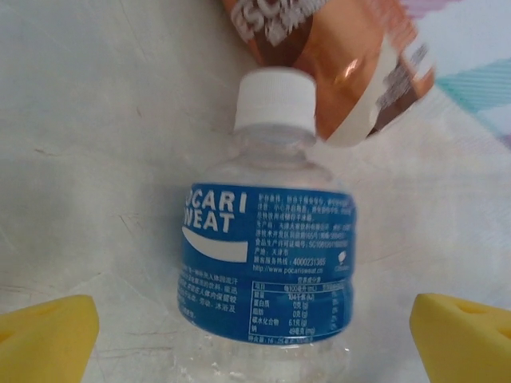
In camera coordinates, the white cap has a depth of 0.103 meters.
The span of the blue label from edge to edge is 0.057 meters.
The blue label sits 0.090 meters from the camera.
